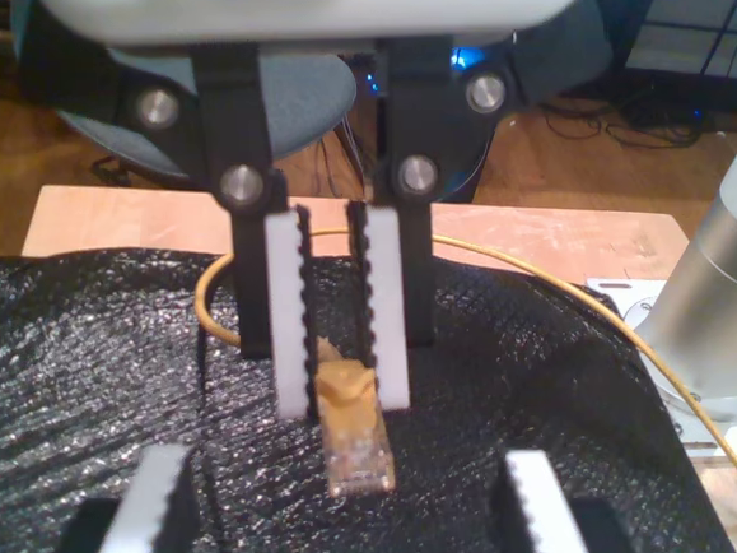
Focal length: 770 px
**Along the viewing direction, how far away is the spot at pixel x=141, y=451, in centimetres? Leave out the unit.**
43.3

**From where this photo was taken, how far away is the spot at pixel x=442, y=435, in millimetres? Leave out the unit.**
483

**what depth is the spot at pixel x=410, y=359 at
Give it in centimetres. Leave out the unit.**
52.4

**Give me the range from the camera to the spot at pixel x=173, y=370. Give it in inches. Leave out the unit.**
18.7

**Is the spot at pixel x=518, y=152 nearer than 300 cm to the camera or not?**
Yes

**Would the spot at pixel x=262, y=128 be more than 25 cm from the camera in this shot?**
No

